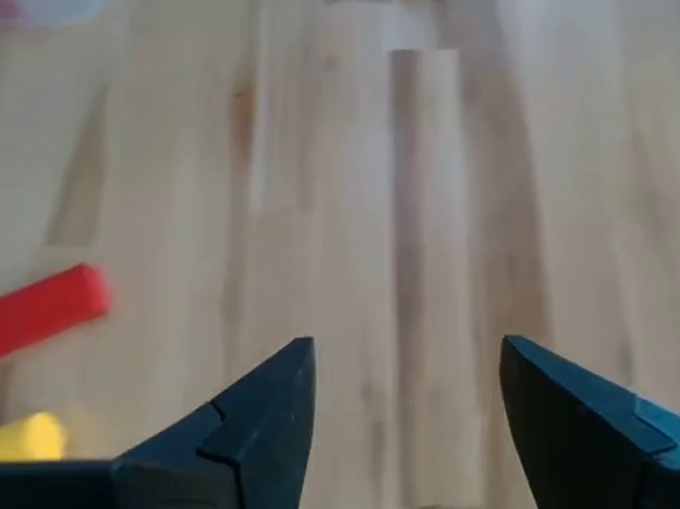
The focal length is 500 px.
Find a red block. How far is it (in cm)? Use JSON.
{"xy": [63, 300], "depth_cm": 28.0}
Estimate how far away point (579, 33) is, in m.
0.332
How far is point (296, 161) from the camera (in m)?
0.314
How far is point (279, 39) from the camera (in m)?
0.338
